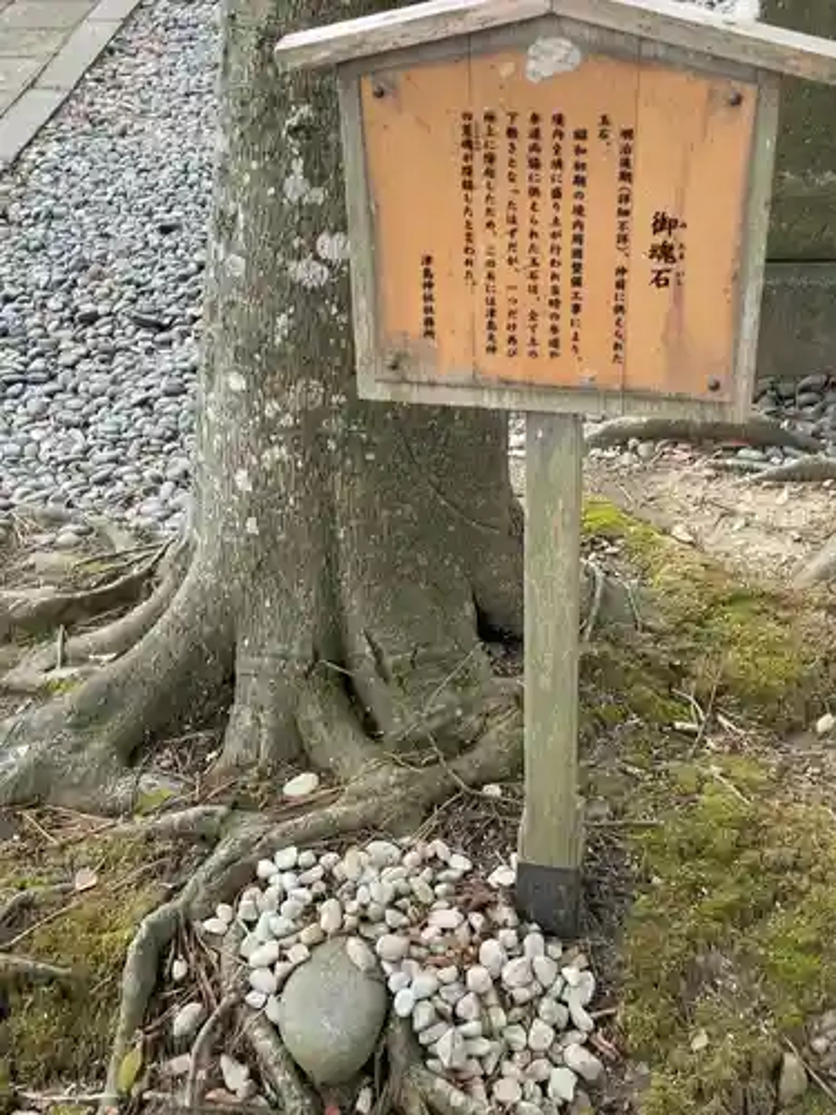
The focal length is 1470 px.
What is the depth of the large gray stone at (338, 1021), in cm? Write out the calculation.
Endpoints: (331, 939), (331, 1087)
Real size ~ 30.7 cm
Apparent size = 1087 - 939 = 148 px
Depth = focal length * real size / apparent size = 1470 * 30.7 / 148 = 304.9 cm
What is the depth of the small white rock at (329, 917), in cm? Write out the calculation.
Endpoints: (331, 898), (331, 936)
Real size ~ 8.4 cm
Apparent size = 936 - 898 = 38 px
Depth = focal length * real size / apparent size = 1470 * 8.4 / 38 = 324.9 cm
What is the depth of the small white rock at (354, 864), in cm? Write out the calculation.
Endpoints: (355, 848), (350, 881)
Real size ~ 7.5 cm
Apparent size = sqrt((355 - 350)**2 + (881 - 848)**2) = 33 px
Depth = focal length * real size / apparent size = 1470 * 7.5 / 33 = 334.1 cm
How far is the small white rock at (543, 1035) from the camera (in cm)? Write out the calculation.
Endpoints: (539, 1018), (539, 1053)
Real size ~ 7.2 cm
Apparent size = 1053 - 1018 = 35 px
Depth = focal length * real size / apparent size = 1470 * 7.2 / 35 = 302.4 cm
